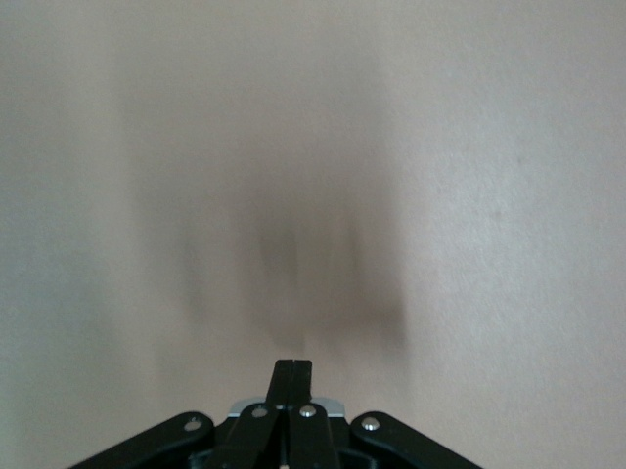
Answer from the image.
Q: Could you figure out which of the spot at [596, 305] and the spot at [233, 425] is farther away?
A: the spot at [596, 305]
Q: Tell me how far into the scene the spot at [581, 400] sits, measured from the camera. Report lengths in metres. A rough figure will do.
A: 0.16 m
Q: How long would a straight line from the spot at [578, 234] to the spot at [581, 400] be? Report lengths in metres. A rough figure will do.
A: 0.07 m
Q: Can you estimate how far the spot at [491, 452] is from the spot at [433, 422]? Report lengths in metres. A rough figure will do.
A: 0.03 m
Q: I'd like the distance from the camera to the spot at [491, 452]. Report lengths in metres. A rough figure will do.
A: 0.16 m
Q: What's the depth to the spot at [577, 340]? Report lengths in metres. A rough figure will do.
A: 0.15 m
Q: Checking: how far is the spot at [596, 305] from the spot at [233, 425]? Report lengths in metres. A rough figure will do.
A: 0.15 m
